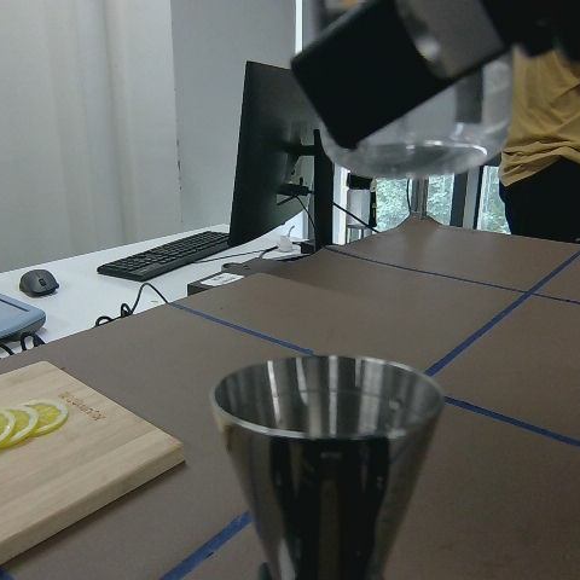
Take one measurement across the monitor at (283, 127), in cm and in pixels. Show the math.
Real size ≈ 31.7 cm
Edge pixels: (280, 225), (286, 70)
Apparent size = sqrt((286 - 280)^2 + (225 - 70)^2) = 155 px
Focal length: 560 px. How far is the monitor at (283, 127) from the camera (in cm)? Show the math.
Depth = focal length * real size / apparent size = 560 * 31.7 / 155 = 114.5 cm
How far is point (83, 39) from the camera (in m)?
2.489
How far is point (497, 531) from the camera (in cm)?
39.7
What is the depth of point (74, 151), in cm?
267.0
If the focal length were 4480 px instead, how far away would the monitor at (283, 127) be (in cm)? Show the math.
Depth = focal length * real size / apparent size = 4480 * 31.7 / 155 = 916.2 cm
